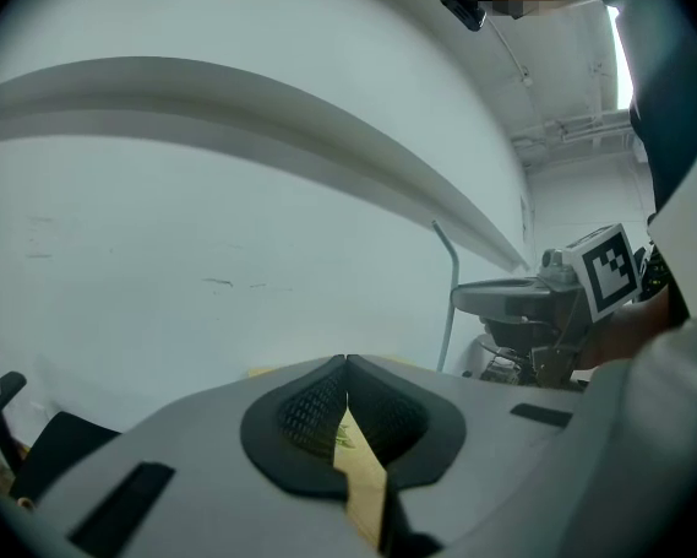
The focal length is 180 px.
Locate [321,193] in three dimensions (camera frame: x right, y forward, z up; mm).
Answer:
(-85, 549, 274)

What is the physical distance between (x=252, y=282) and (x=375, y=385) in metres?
0.471

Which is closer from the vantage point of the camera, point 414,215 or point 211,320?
point 211,320

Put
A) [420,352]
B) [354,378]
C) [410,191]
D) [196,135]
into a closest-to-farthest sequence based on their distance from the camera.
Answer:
1. [354,378]
2. [196,135]
3. [410,191]
4. [420,352]

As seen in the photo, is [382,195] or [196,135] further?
[382,195]

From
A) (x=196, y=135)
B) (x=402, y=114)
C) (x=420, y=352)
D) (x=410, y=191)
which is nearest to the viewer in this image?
(x=196, y=135)

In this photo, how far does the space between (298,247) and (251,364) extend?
376 millimetres

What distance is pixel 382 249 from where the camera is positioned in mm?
697

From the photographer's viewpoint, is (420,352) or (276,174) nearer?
(276,174)

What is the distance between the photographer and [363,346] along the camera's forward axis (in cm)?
68.5

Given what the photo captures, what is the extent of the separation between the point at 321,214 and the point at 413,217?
445 millimetres

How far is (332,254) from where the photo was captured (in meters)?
0.588

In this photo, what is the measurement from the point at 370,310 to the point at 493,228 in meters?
1.034

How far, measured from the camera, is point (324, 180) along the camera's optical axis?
1.802ft

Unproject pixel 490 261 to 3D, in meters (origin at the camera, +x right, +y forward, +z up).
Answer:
(1.194, 1.342, 0.131)

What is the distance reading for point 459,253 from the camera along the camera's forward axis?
102.3 cm

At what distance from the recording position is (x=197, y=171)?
352 millimetres

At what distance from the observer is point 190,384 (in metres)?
0.384

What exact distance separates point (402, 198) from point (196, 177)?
2.429ft

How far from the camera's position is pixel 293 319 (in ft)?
1.758

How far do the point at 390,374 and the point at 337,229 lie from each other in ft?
1.798

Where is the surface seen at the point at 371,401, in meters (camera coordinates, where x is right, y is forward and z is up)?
(0.013, 0.089, -0.065)

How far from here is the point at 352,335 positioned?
0.653 m
